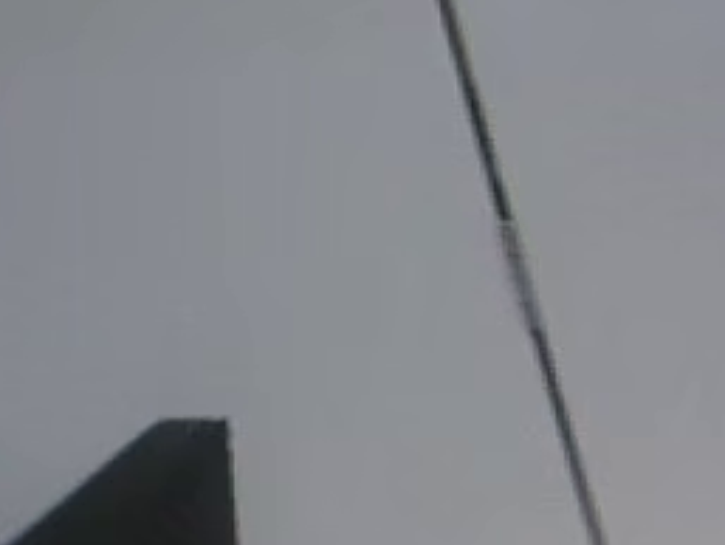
| the surface at <111, 419> depth from viewpoint | 51.6cm |
| the surface at <664, 88> → the surface at <162, 168> length | 15.5cm |
| the surface at <385, 275> depth estimate | 47.5cm |
